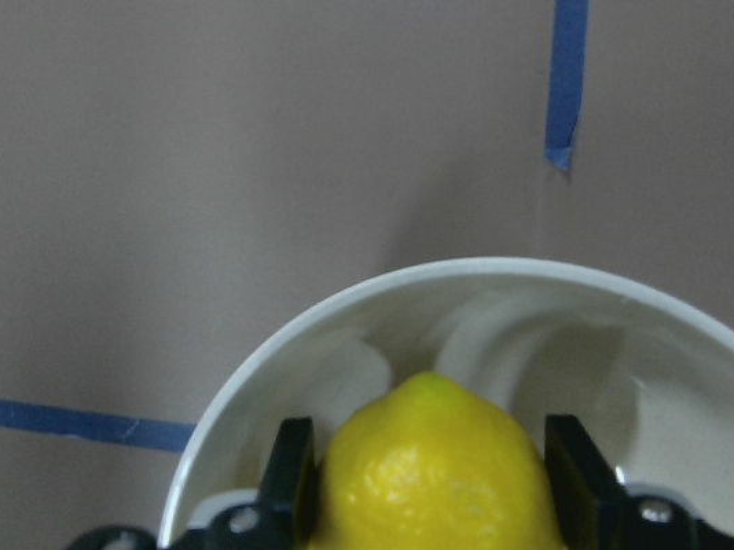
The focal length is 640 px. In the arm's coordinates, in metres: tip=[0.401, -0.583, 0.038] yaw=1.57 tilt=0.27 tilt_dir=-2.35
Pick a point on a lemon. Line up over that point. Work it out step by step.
Lemon: at (430, 468)
Going straight down, the gripper lands at: (427, 450)
Offset right in the picture: about 0.004 m
Offset up in the picture: about 0.005 m, ignoring height (the point only appears below the landing spot because of the viewpoint)
Picture right, in the arm's axes = (cos(yaw), sin(yaw)) = (cos(1.57), sin(1.57)) = (0.001, 1.000)
Picture up, in the arm's axes = (-sin(yaw), cos(yaw)) = (-1.000, 0.001)
Move = offset right * picture right + offset up * picture up = 0.004 * (0.001, 1.000) + 0.005 * (-1.000, 0.001) = (-0.005, 0.004) m
Target = tip + move = (0.401, -0.583) + (-0.005, 0.004) = (0.396, -0.579) m
Length of the move = sqrt((-0.005)^2 + 0.004^2) = 0.006 m
Already lined up (within 0.02 m)? 0.006 < 0.02, so yes
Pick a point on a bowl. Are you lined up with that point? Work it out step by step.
Bowl: at (690, 411)
Going straight down, the gripper lands at: (427, 450)
Offset right in the picture: about 0.071 m
Offset up in the picture: about 0.002 m
Picture right, in the arm's axes = (cos(yaw), sin(yaw)) = (cos(1.57), sin(1.57)) = (0.001, 1.000)
Picture up, in the arm's axes = (-sin(yaw), cos(yaw)) = (-1.000, 0.001)
Move = offset right * picture right + offset up * picture up = 0.071 * (0.001, 1.000) + 0.002 * (-1.000, 0.001) = (-0.002, 0.071) m
Target = tip + move = (0.401, -0.583) + (-0.002, 0.071) = (0.399, -0.512) m
Length of the move = sqrt((-0.002)^2 + 0.071^2) = 0.071 m
Lined up (within 0.02 m)? 0.071 >= 0.02, so no
